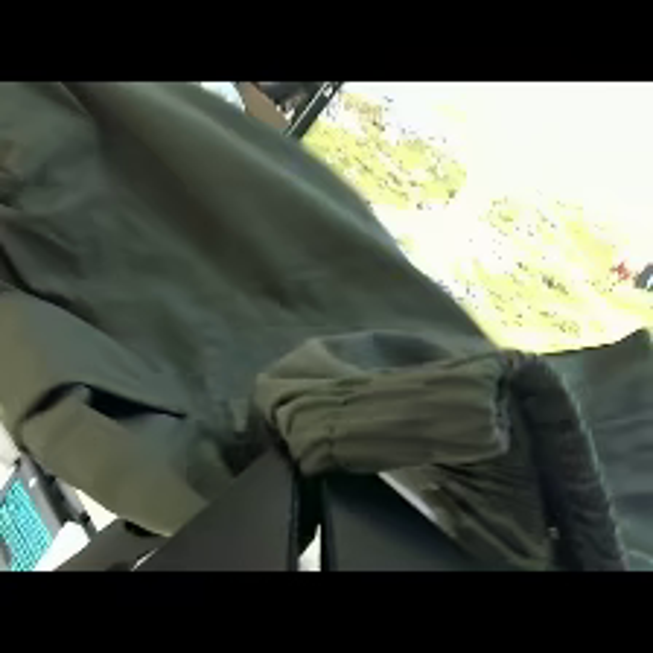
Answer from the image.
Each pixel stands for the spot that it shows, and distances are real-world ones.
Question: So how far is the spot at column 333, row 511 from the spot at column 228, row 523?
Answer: 2.0 centimetres

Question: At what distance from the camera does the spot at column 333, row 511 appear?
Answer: 12.2 centimetres

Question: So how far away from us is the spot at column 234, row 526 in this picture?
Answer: 11.3 centimetres

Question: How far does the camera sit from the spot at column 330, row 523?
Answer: 11.7 centimetres

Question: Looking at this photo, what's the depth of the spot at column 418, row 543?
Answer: 10.7 centimetres

